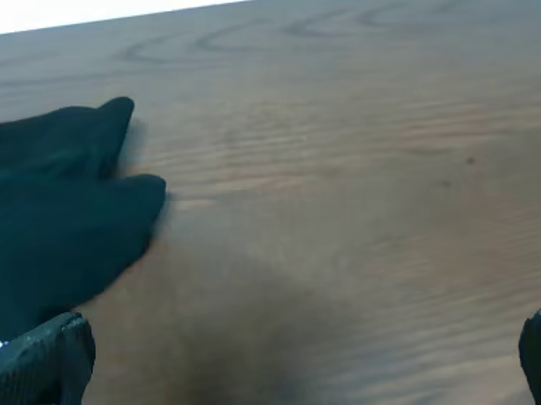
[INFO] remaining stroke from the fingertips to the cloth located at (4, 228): 6.1 in.
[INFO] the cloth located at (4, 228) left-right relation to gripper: Left.
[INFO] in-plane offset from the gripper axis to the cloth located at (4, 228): 7.0 in to the left, 2.9 in down.
